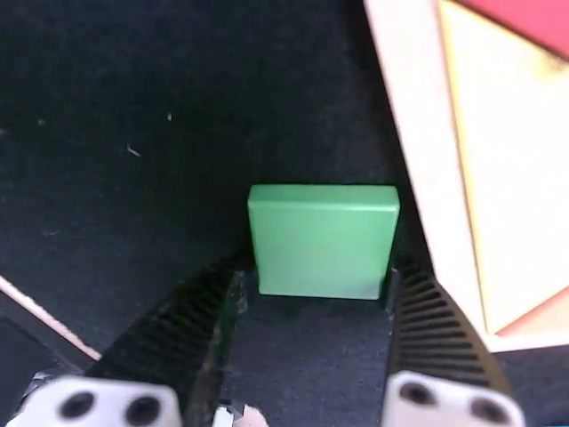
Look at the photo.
Next, the distance between the wooden tray seen at (404, 133) and the green square seen at (322, 241). About 1.4 inches
Could you tell me the width of the green square? About 1.4 inches
checking depth order, the green square or the wooden tray nearer the camera? The wooden tray
Distance of the cloth from the lens? About 3.5 inches
